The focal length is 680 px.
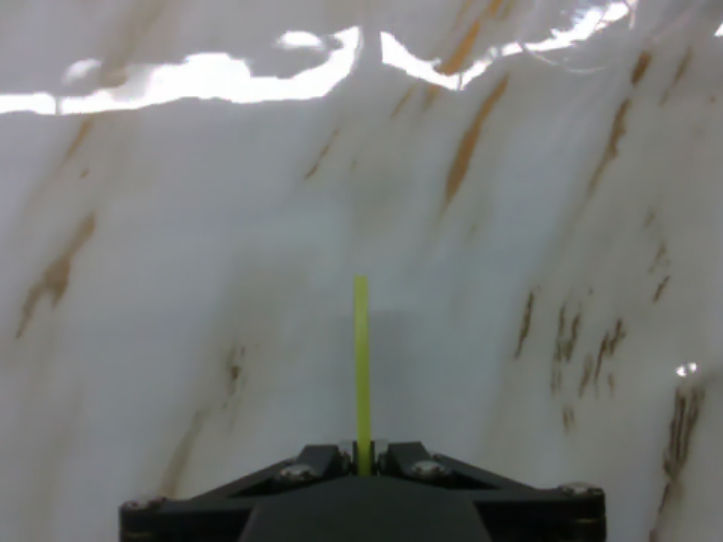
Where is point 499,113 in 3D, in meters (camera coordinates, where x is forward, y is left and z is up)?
(0.310, -0.063, 0.072)

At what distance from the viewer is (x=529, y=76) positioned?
0.316m

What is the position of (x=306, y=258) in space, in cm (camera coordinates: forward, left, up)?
(28.8, 2.3, 0.5)

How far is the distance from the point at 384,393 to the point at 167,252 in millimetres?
107

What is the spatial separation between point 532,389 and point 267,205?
0.136m

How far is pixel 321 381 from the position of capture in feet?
0.906

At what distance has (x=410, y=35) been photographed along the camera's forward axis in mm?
316

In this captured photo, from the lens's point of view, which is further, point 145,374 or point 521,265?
point 521,265

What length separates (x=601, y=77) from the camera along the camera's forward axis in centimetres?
31.8

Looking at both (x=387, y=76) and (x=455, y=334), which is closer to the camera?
(x=455, y=334)

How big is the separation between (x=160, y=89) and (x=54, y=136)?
4.8 centimetres

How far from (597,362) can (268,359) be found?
0.450 feet

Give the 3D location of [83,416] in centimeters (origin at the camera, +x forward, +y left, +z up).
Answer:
(26.7, 10.7, -5.6)

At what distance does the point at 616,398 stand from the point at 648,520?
0.049 meters

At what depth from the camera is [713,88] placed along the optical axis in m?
0.321

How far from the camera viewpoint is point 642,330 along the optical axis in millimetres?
291

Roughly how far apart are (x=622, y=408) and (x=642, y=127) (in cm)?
13.0

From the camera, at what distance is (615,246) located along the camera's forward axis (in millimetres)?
299

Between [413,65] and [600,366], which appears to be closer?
[600,366]

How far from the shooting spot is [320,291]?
0.285 metres

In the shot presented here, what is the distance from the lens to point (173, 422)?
0.882 ft
